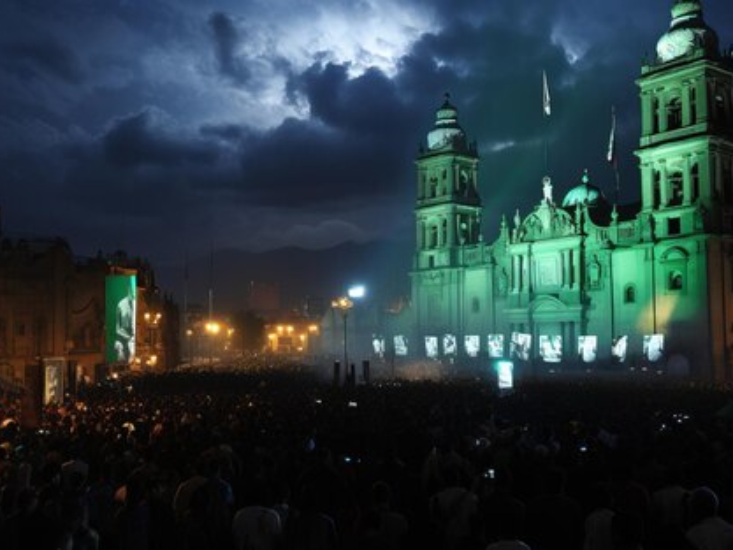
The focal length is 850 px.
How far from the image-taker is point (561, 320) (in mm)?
66659

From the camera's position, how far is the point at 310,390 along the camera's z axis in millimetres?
33052

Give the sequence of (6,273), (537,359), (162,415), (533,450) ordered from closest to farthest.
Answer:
(533,450) < (162,415) < (6,273) < (537,359)

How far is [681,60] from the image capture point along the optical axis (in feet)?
201

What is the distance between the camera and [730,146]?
6167 centimetres

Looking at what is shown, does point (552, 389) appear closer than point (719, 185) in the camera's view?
Yes

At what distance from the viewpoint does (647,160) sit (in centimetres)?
6343

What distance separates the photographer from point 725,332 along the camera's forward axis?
192 ft

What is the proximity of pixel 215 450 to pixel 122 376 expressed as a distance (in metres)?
39.4

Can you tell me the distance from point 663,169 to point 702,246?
6.88 metres

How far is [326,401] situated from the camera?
27368 millimetres

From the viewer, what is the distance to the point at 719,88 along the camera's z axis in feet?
205

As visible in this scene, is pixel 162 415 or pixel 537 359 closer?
pixel 162 415

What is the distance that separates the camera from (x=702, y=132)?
6001 cm

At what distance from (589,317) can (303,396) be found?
1624 inches

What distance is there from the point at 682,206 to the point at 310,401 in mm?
43057

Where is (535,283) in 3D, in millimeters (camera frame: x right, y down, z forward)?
(13606, 716, 70006)

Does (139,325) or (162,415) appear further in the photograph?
(139,325)

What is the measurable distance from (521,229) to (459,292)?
875cm

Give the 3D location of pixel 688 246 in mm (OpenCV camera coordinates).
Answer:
(21968, -1925, 60002)

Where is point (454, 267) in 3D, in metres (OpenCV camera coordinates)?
(7.89, -0.63, 77.61)

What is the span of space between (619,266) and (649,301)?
13.0ft

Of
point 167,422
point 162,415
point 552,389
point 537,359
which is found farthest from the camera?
point 537,359
